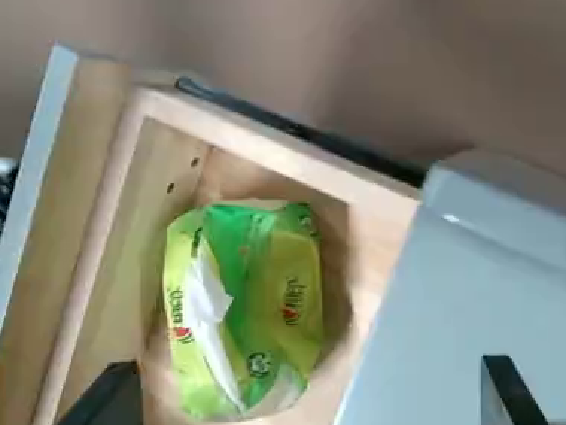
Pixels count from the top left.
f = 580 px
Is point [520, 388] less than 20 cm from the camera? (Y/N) Y
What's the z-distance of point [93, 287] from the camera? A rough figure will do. Approx. 36 cm
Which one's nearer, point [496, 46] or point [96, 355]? Point [96, 355]
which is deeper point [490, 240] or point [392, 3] Point [392, 3]
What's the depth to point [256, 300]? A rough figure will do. Approx. 37 cm
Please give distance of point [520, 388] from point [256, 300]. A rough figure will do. Approx. 26 cm
